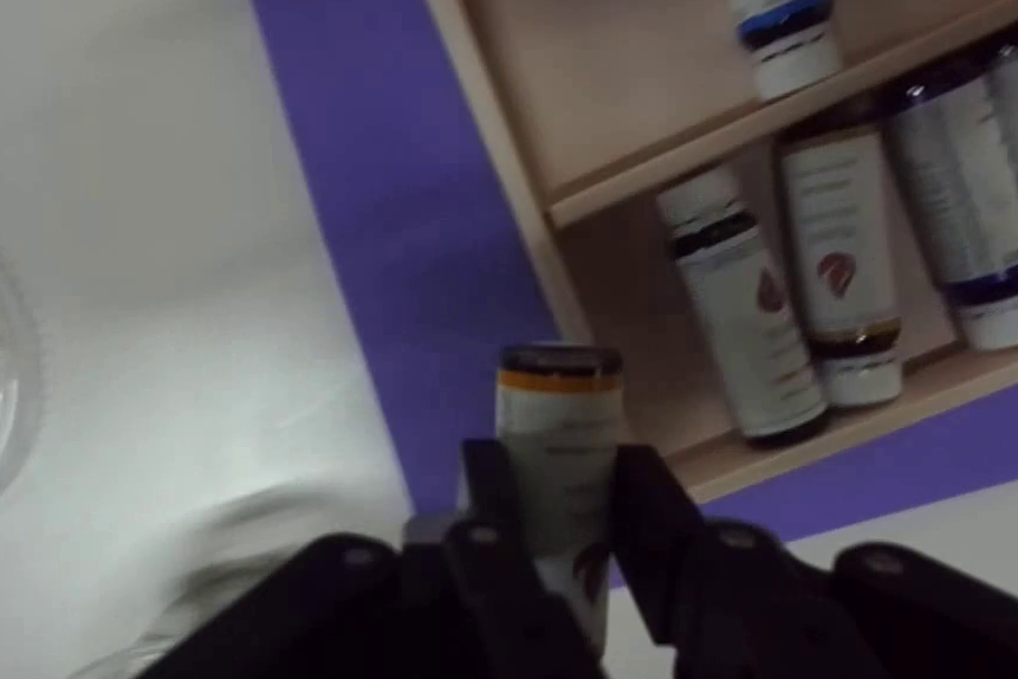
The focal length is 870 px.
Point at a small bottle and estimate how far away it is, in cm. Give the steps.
Position in the image: (736, 283)
Edges: (695, 178), (793, 442)
Size in the image = √((793 − 695)² + (442 − 178)²) = 282 px
Actual size ≈ 7.9 cm
Distance = focal length × actual size ÷ size in the image = 870 × 7.9 ÷ 282 = 24.4 cm
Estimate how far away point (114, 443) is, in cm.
28.1
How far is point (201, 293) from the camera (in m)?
0.27
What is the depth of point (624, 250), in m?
0.26
